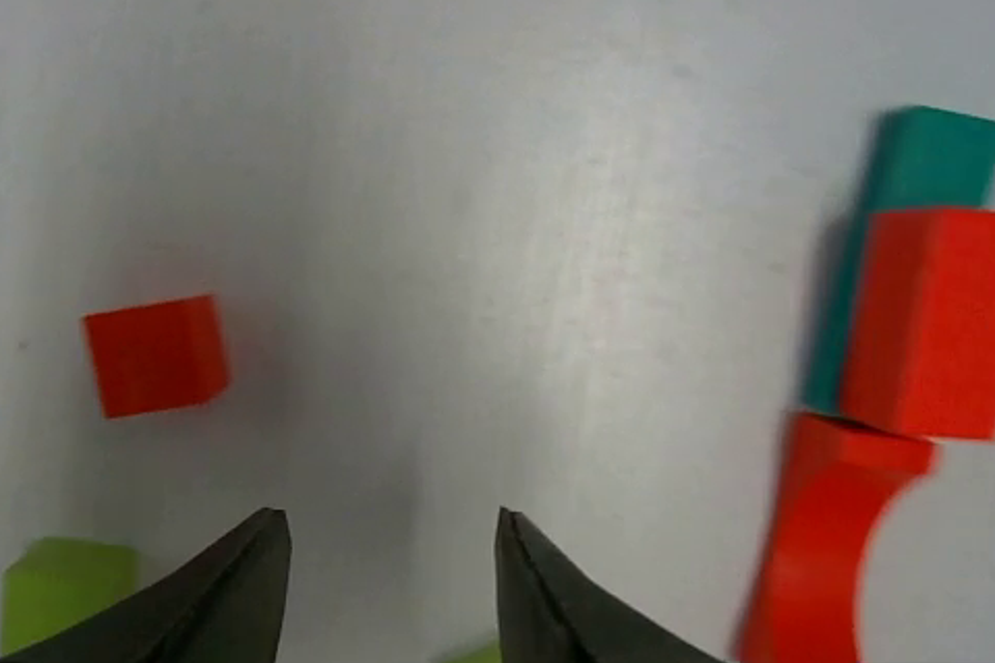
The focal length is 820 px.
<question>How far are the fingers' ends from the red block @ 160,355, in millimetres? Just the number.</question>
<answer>77</answer>
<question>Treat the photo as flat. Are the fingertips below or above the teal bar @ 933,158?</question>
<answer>below</answer>
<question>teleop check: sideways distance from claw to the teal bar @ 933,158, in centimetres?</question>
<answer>right by 12.7</answer>
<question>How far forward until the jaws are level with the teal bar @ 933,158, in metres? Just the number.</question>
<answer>0.093</answer>
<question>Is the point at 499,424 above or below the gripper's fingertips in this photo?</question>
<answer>above</answer>
